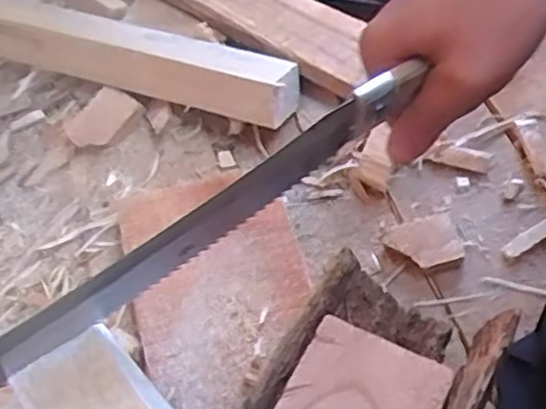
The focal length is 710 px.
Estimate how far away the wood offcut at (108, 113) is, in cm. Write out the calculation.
Edge pixels: (73, 143), (129, 95)
Real size ≈ 4.9 cm
Size in pixels = √((129 − 73)² + (143 − 95)²) = 74 px
Depth = focal length × real size / size in pixels = 710 × 4.9 / 74 = 47.0 cm
